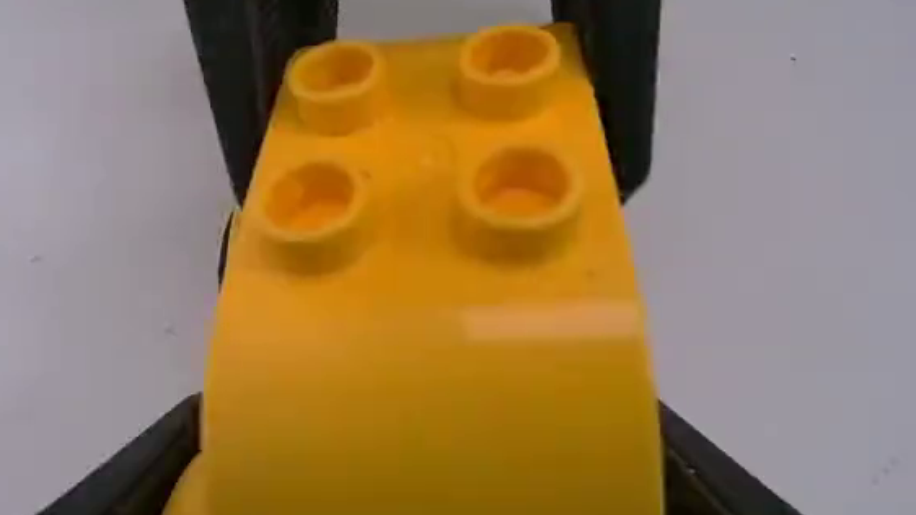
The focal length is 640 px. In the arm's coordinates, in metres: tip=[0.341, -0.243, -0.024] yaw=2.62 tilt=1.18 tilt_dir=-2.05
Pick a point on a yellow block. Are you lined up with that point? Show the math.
Yellow block: at (429, 401)
Going straight down, the gripper lands at: (416, 426)
Gap right in the image ≈ 0.006 m
Gap up in the image ≈ -0.017 m (measured in the arm's xy plane; from this camera angle, the point appears above the landing spot)
Image right, in the arm's axes = (cos(yaw), sin(yaw)) = (cos(2.62), sin(2.62)) = (-0.867, 0.498)
Image up, in the arm's axes = (-sin(yaw), cos(yaw)) = (-0.498, -0.867)
Move = gap right × image right + gap up × image up = 0.006 × (-0.867, 0.498) + (-0.017) × (-0.498, -0.867) = (0.003, 0.018) m
Goal = tip + move = (0.341, -0.243) + (0.003, 0.018) = (0.344, -0.225) m
Length of the move = √(0.003² + 0.018²) = 0.018 m
Lined up (within 0.02 m)? 0.018 < 0.02, so yes
